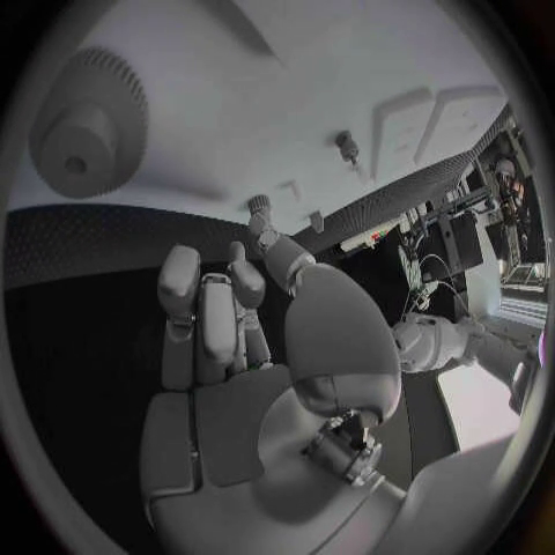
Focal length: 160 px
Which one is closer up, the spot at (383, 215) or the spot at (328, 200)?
the spot at (328, 200)

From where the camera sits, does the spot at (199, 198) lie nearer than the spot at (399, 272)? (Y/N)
Y

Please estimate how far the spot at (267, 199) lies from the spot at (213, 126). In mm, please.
about 84 mm

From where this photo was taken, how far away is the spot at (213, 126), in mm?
about 64 mm

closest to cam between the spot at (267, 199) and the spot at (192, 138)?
the spot at (192, 138)

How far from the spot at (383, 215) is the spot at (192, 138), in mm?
about 520 mm

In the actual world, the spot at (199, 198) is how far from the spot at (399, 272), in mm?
about 2689 mm

